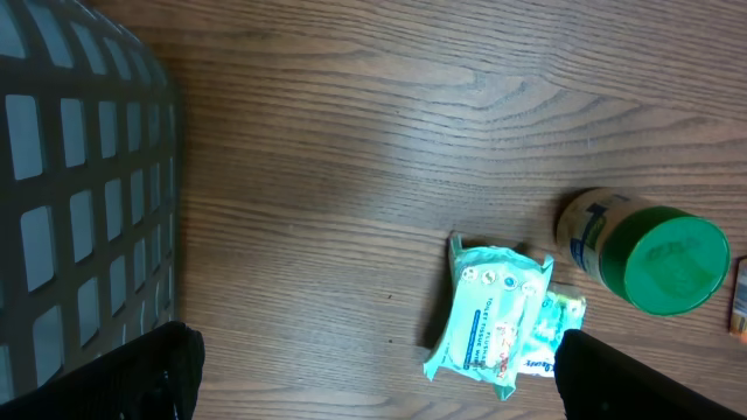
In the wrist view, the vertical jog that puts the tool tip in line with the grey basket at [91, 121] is 1.6 inches up.
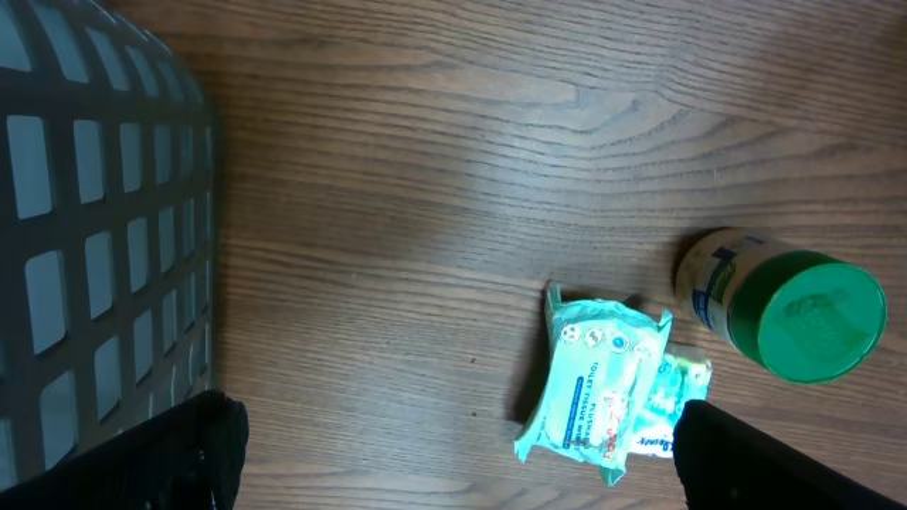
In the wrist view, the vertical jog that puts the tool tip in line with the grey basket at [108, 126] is 1.8 inches up.
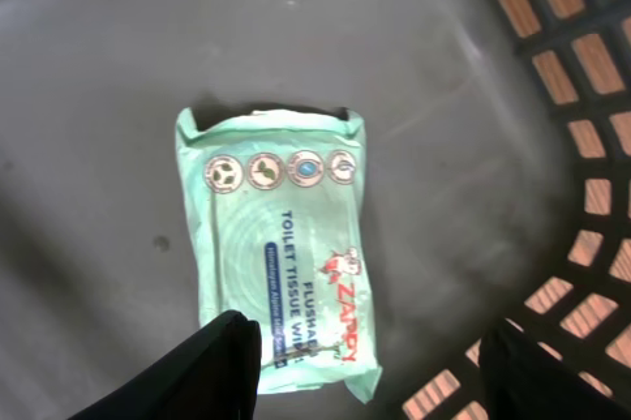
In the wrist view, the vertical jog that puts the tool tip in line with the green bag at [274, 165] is 0.3 inches up.
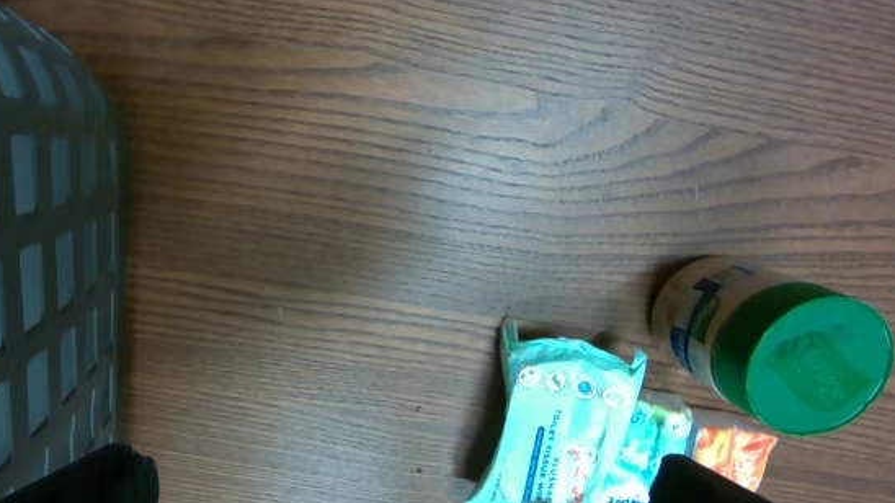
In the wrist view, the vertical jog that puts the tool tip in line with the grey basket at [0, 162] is 1.6 inches up.
